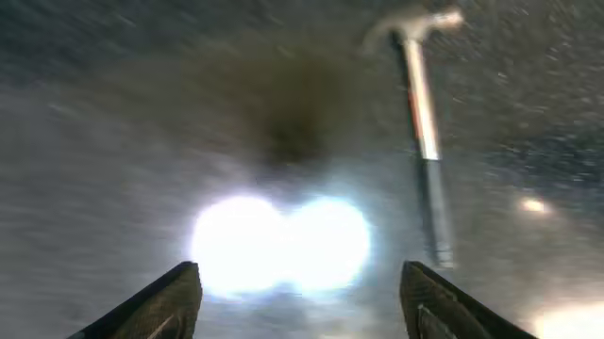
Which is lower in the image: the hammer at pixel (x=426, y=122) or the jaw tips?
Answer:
the jaw tips
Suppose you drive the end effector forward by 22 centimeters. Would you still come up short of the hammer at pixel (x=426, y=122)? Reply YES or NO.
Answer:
NO
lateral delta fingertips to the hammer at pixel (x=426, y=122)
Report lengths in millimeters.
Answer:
right: 86 millimeters
